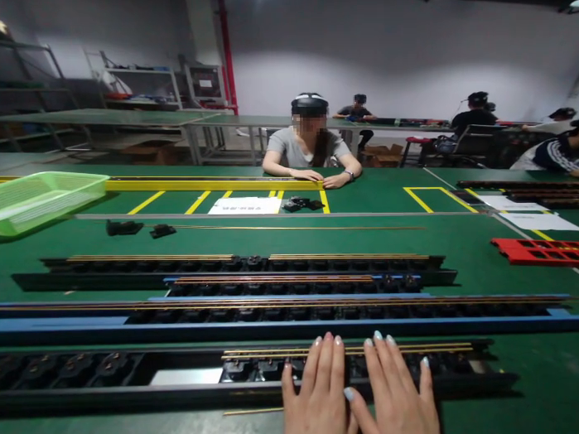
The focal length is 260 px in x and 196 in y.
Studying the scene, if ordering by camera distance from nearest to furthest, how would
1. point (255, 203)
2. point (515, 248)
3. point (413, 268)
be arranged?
point (413, 268) < point (515, 248) < point (255, 203)

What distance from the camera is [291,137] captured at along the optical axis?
140.1 centimetres

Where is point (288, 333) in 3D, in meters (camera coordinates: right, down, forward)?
(0.004, 0.239, 0.451)

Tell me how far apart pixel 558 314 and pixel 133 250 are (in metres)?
0.944

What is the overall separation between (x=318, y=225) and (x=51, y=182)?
104.6 cm

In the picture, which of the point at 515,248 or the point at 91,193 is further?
the point at 91,193

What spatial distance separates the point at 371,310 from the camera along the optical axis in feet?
1.518

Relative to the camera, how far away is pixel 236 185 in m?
1.093

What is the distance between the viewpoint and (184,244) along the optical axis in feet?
2.495

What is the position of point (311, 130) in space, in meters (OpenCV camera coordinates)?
(0.113, -0.595, 1.275)

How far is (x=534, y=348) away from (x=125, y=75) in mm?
10403

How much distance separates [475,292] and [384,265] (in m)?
0.210

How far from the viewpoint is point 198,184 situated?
1.115 metres

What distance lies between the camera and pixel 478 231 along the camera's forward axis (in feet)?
2.486

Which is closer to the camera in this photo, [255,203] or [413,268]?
[413,268]

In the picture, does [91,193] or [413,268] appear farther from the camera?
[91,193]

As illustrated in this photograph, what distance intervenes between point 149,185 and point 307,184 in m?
0.622

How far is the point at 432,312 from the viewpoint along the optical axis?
1.509 ft

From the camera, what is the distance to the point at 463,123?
3.001 meters

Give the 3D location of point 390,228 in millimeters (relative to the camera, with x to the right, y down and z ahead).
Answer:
(322, 49, 796)

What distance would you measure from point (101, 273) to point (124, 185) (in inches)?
24.46

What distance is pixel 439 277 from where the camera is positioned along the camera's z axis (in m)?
0.551

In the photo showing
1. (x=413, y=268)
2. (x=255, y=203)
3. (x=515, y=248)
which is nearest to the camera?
(x=413, y=268)
